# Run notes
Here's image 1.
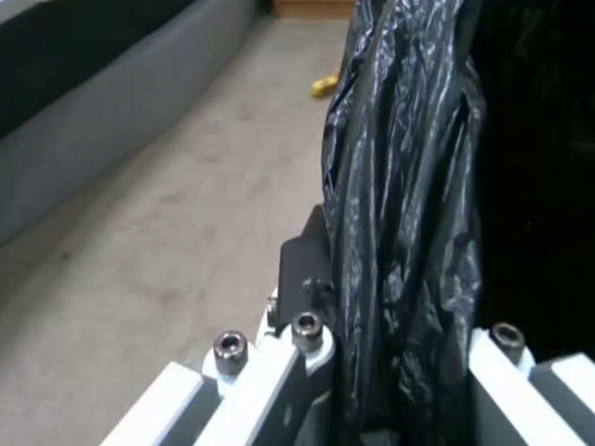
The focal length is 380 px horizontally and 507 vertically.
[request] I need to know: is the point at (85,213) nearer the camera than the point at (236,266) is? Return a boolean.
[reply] false
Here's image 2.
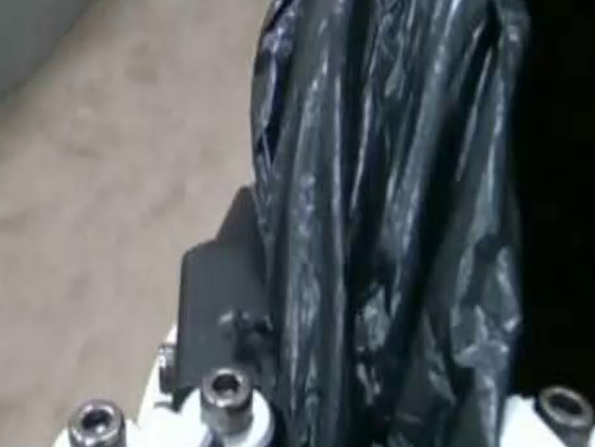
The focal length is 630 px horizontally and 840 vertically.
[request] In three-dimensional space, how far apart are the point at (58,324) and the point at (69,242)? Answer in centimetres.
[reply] The distance is about 10.0 cm.
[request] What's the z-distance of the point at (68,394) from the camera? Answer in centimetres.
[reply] That's 54.5 cm.
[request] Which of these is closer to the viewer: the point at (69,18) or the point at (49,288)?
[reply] It looks like the point at (49,288) is nearer.
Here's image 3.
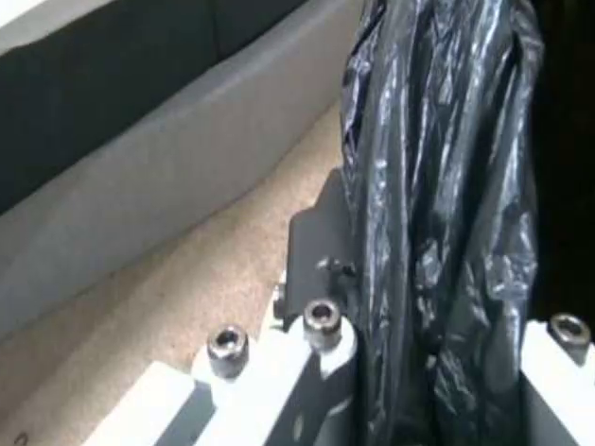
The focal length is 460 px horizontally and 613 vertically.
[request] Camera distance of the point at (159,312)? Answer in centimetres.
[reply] The point at (159,312) sits about 61.5 cm away.
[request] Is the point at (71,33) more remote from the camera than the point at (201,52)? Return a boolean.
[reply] false
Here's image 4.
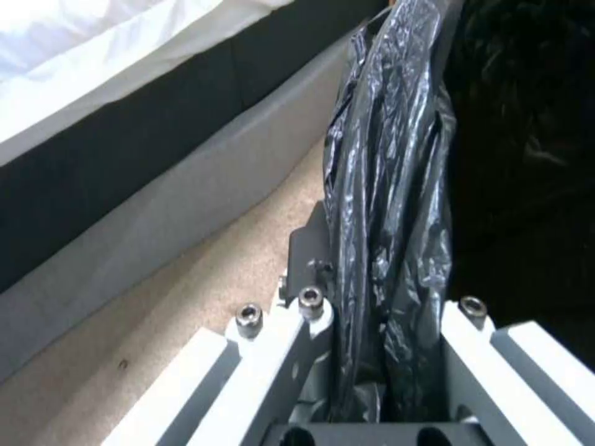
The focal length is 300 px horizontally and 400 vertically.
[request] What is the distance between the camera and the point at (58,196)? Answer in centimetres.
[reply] Roughly 42.2 cm from the viewpoint.
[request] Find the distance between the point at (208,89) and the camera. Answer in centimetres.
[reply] 57.4 cm, roughly.
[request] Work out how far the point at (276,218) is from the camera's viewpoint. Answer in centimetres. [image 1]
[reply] Maybe 69.4 cm.
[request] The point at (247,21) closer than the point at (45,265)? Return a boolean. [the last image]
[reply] false
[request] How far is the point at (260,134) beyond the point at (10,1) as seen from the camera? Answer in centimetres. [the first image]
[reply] About 35.2 cm further away.
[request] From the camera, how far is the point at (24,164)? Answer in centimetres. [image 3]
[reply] 49.4 cm, roughly.
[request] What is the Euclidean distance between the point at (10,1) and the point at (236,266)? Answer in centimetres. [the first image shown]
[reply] Straight line: 45.2 cm.
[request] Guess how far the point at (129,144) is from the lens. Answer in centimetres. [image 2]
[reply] Its depth is about 80.0 cm.
